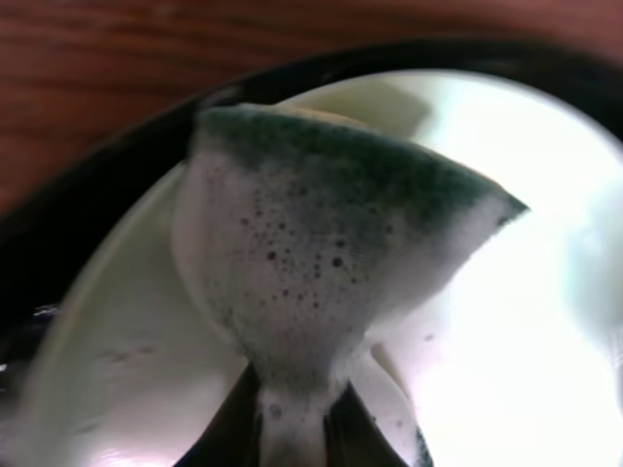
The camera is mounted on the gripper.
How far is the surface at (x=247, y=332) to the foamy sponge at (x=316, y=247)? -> Best guess: 2.2 cm.
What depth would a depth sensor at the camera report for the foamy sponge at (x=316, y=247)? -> That's 7.6 cm.
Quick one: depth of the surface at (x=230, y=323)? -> The surface at (x=230, y=323) sits about 8.3 cm away.
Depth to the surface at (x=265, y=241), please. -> Its depth is about 7.7 cm.
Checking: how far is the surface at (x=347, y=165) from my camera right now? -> 7.5 cm.
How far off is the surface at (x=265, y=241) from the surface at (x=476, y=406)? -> I get 8.3 cm.
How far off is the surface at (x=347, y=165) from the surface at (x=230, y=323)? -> Estimated: 3.8 cm.
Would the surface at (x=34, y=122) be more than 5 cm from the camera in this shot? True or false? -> true
